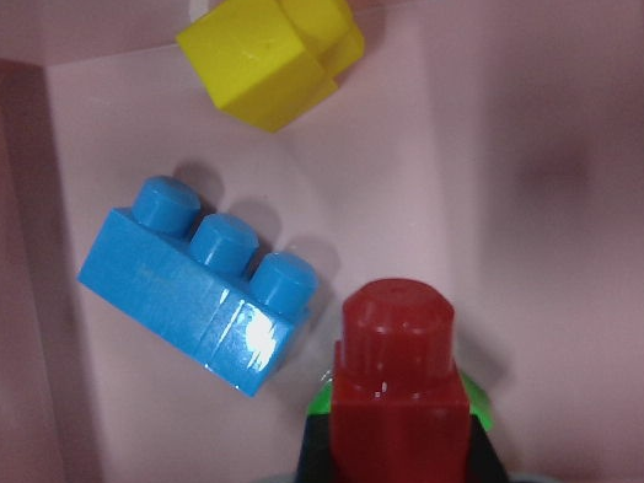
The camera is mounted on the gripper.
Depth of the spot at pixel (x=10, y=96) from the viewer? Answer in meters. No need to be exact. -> 0.29 meters
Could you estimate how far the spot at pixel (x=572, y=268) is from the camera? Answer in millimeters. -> 243 millimeters
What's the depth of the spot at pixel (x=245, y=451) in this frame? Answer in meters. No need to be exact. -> 0.29 meters
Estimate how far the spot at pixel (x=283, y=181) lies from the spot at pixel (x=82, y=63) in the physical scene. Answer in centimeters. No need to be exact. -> 11 centimeters
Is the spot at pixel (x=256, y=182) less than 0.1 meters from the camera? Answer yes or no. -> no
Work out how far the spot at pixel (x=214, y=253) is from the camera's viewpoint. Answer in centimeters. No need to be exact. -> 25 centimeters
